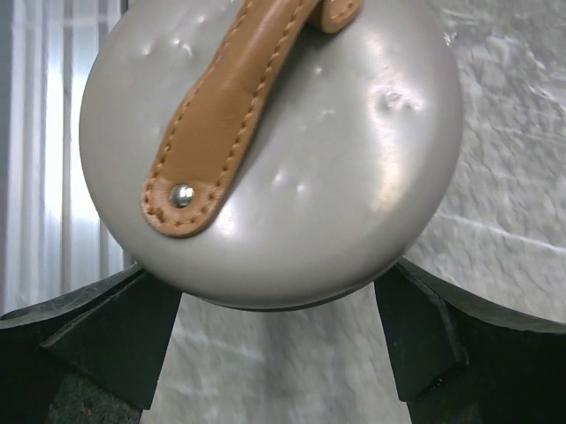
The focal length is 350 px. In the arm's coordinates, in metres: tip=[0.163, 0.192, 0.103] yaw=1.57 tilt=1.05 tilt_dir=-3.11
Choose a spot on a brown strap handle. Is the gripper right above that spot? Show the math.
Brown strap handle: at (205, 141)
Spot straight below the gripper: (277, 253)
Offset right in the picture ≈ -0.008 m
Offset up in the picture ≈ 0.021 m
Picture right, in the arm's axes = (cos(yaw), sin(yaw)) = (cos(1.57), sin(1.57)) = (0.001, 1.000)
Picture up, in the arm's axes = (-sin(yaw), cos(yaw)) = (-1.000, 0.001)
Move = offset right * picture right + offset up * picture up = -0.008 * (0.001, 1.000) + 0.021 * (-1.000, 0.001) = (-0.021, -0.008) m
Target = tip + move = (0.163, 0.192) + (-0.021, -0.008) = (0.142, 0.184) m
Length of the move = sqrt((-0.021)^2 + (-0.008)^2) = 0.022 m
Lined up (within 0.02 m)? 0.022 >= 0.02, so no
